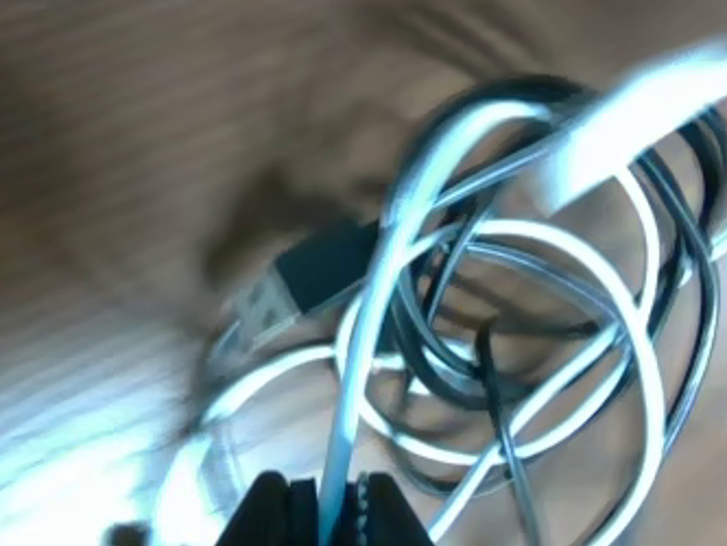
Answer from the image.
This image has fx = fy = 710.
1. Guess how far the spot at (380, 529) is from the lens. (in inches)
3.0 inches, roughly.
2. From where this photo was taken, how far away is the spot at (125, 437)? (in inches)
About 6.1 inches.
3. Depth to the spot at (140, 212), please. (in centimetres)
That's 15.4 centimetres.
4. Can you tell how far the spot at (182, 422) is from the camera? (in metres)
0.161 metres from the camera.
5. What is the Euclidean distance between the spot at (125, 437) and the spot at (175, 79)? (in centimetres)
It comes to 8.0 centimetres.
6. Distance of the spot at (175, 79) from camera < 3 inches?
no
